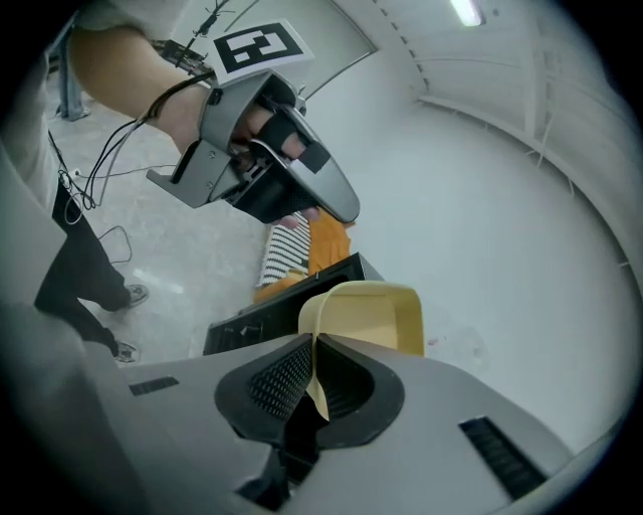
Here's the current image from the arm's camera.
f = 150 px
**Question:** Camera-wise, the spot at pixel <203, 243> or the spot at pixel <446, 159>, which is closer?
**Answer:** the spot at pixel <203, 243>

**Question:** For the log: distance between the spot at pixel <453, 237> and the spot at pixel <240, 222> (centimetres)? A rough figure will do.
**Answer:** 155 cm

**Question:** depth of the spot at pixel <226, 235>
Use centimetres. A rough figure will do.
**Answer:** 98 cm

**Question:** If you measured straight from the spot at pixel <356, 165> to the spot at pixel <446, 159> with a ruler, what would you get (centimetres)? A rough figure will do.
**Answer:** 106 cm

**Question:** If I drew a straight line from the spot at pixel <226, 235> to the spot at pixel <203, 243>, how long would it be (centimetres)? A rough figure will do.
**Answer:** 18 cm

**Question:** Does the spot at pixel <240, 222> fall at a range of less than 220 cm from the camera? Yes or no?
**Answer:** yes

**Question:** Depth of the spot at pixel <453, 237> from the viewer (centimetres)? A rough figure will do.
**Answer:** 82 cm

